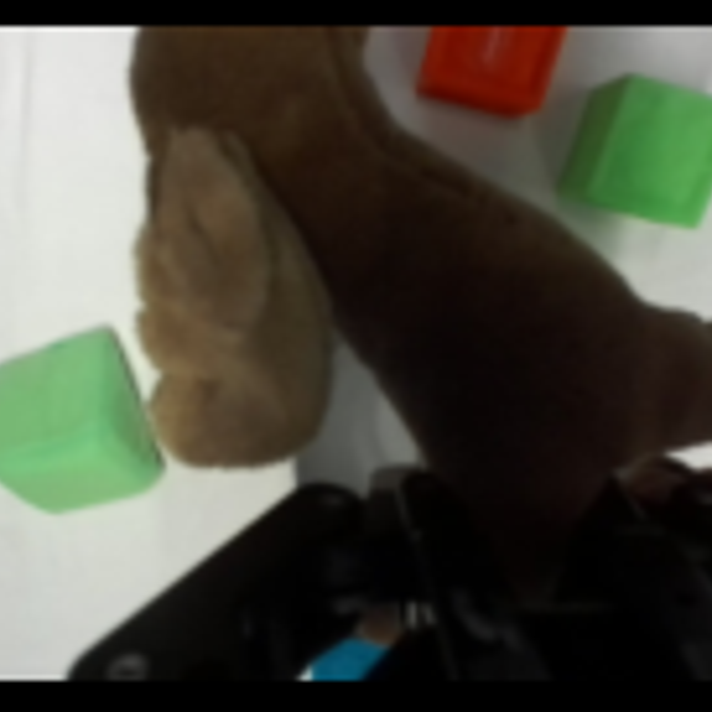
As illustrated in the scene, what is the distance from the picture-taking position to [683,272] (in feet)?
1.12

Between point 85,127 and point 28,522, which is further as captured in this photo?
point 28,522

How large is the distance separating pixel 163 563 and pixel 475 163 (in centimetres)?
31.1

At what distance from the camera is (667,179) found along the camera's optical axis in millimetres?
282

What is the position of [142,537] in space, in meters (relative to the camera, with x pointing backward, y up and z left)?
(-0.402, -0.116, 0.136)

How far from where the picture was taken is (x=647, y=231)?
13.33 inches

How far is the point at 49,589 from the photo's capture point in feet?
1.36

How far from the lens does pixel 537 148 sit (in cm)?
33.1

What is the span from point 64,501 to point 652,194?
13.88 inches

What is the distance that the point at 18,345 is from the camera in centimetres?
37.3

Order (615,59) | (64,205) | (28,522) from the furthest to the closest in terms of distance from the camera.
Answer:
(28,522) → (64,205) → (615,59)

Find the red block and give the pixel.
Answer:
[491,59]

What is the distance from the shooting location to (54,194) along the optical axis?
0.35 m

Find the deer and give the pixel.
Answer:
(459, 319)

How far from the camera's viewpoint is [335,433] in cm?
36.4

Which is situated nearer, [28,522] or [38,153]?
[38,153]

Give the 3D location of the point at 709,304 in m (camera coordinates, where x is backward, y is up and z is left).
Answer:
(-0.346, 0.029, -0.196)

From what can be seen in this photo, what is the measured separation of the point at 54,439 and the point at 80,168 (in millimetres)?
147

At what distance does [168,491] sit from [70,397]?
0.09 metres
